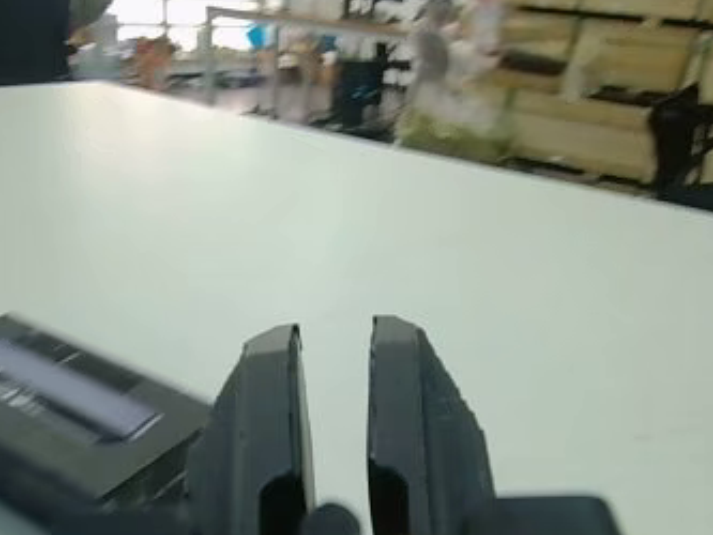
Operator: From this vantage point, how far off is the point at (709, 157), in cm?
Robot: 245.3 centimetres
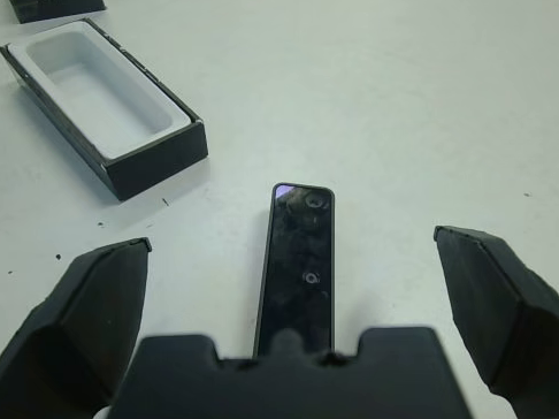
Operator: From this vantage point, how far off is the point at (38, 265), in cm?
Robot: 14.0 centimetres
